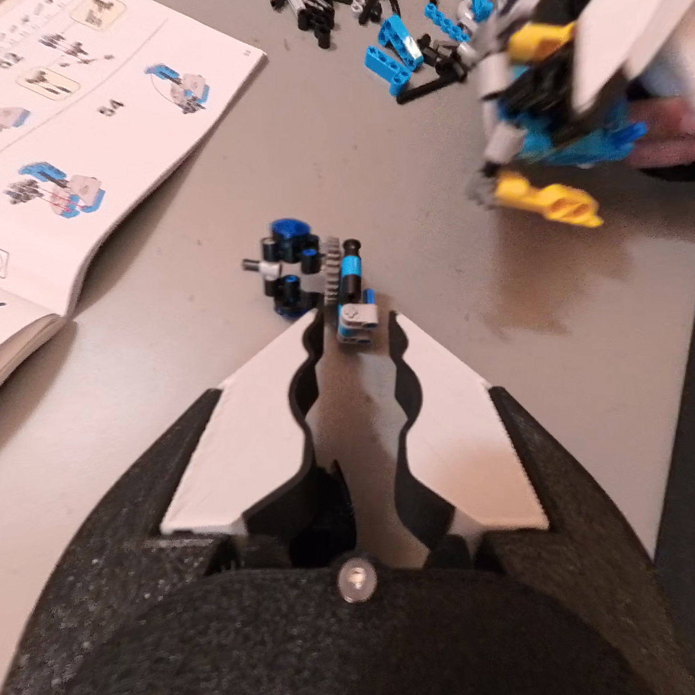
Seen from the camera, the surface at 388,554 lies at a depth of 14 cm.
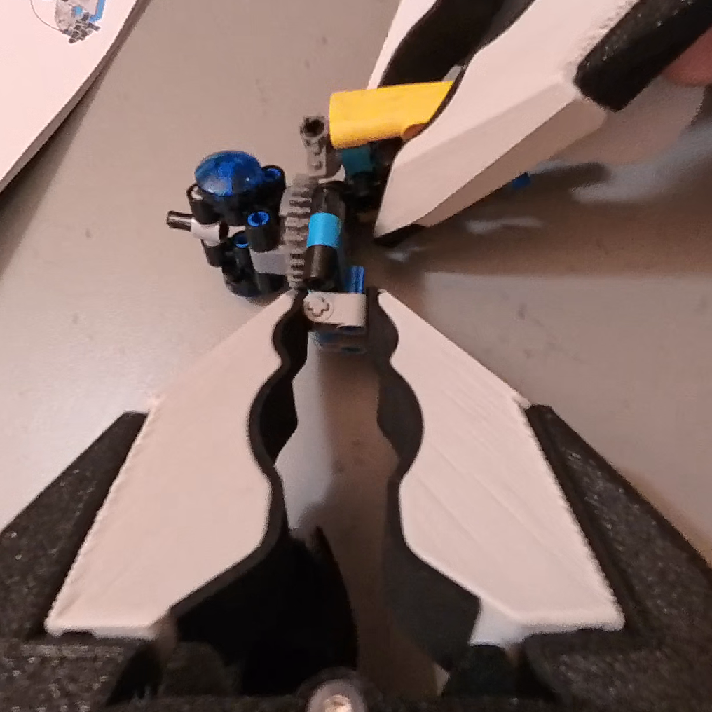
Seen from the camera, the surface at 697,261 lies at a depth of 16 cm.
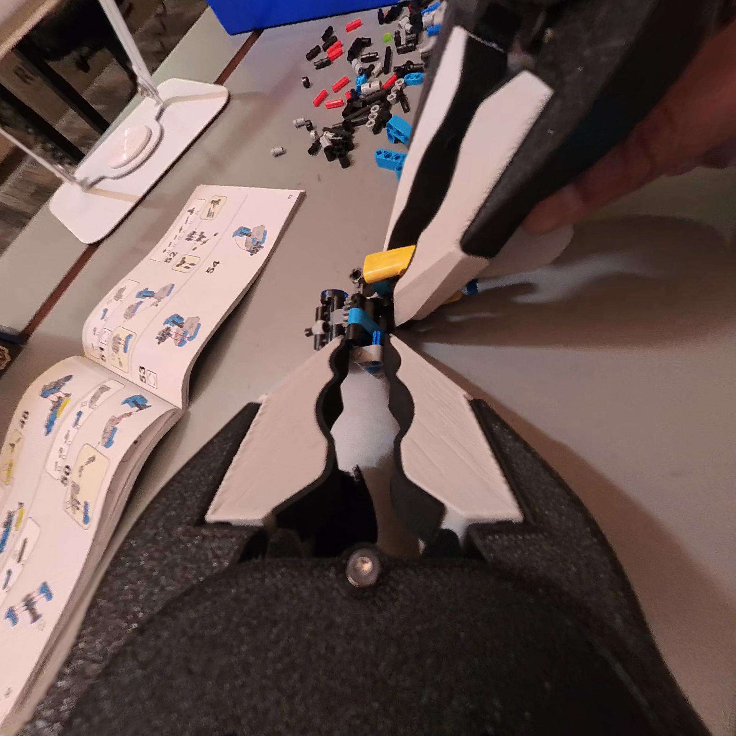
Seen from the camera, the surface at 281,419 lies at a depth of 9 cm.
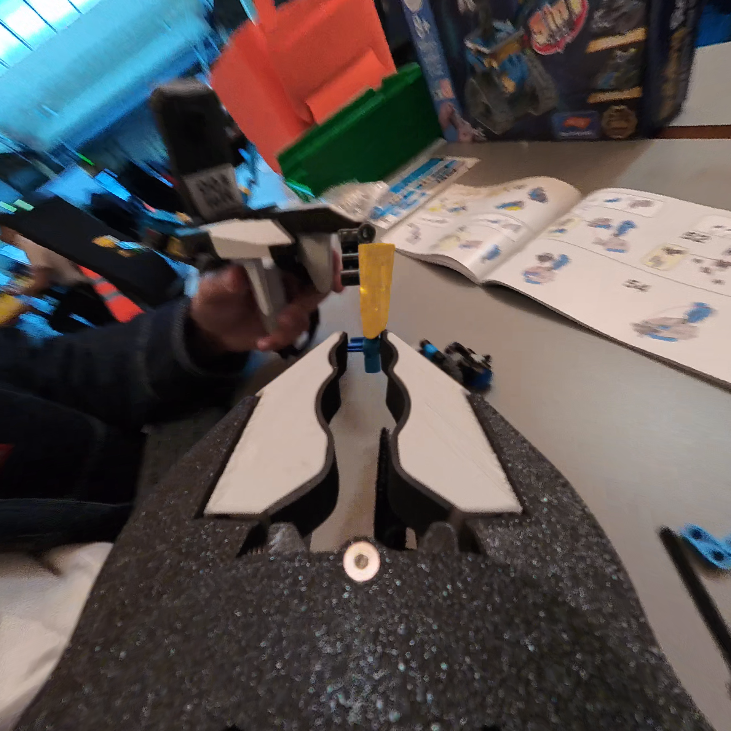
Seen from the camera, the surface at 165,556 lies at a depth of 6 cm.
